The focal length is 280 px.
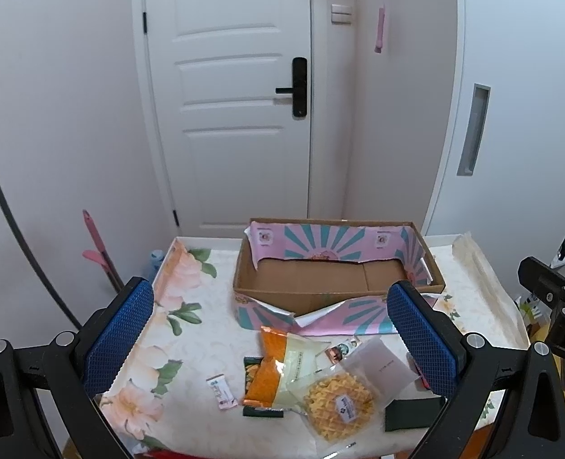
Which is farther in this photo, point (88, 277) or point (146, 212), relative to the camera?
point (146, 212)

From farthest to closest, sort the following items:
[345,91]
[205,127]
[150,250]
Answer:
[150,250], [205,127], [345,91]

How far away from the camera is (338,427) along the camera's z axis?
0.913 ft

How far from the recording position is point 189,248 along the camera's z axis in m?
0.569

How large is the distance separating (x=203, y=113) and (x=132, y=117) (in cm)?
33.8

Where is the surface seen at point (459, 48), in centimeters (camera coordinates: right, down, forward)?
(32.4, -30.8, 34.0)

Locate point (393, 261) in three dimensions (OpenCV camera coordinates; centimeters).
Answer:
(22.7, 7.0, 53.7)

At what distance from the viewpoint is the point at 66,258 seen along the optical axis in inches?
27.26

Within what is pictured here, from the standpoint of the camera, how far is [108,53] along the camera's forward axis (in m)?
0.756

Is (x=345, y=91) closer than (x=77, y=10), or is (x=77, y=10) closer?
(x=77, y=10)

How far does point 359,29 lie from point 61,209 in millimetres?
1266

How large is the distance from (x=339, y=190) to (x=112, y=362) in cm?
141.3

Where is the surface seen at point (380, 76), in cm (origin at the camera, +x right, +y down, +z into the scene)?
(32.1, -47.7, 74.8)

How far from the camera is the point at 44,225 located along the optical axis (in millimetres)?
592

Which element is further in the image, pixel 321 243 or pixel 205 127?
pixel 205 127

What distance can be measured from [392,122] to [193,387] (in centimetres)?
78.4

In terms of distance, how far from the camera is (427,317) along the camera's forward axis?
8.4 centimetres

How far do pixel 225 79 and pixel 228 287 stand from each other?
0.957m

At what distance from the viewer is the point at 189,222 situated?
1.544 metres

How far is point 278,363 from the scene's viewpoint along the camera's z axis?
0.330 m

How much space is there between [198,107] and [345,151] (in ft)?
2.392

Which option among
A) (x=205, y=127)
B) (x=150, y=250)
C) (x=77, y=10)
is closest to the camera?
(x=77, y=10)

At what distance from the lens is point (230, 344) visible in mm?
409
